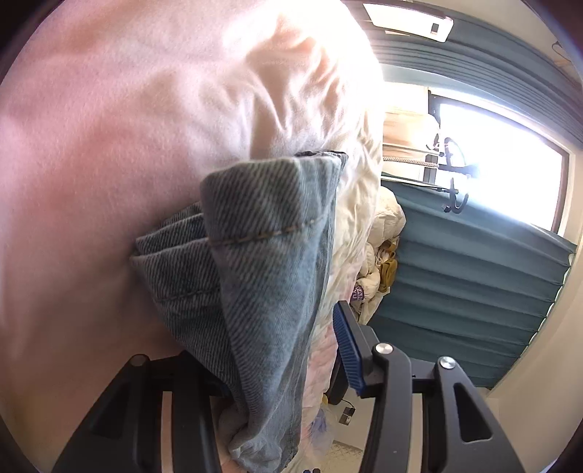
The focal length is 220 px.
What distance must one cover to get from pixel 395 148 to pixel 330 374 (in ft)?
3.678

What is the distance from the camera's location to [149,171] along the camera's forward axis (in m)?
0.065

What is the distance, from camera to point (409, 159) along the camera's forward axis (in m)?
1.072

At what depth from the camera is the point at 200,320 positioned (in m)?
0.071

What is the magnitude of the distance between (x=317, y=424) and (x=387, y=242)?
45.85 inches

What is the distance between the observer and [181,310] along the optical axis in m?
0.069

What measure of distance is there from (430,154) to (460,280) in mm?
942

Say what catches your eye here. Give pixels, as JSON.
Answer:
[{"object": "bedspread", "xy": [109, 146]}, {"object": "jeans", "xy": [262, 233]}]

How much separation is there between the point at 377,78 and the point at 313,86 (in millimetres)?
225

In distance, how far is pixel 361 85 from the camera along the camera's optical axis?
198 mm

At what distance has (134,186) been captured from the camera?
6.2 centimetres

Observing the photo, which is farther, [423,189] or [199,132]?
[423,189]

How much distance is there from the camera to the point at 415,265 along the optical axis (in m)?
1.414

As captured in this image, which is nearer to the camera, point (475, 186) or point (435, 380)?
point (435, 380)

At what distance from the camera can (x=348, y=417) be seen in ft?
4.657

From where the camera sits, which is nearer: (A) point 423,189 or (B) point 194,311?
(B) point 194,311

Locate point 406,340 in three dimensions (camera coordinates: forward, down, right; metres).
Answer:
(1.662, 0.806, 1.017)

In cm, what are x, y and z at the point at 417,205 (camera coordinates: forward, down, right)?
(124.0, -27.4, 79.8)
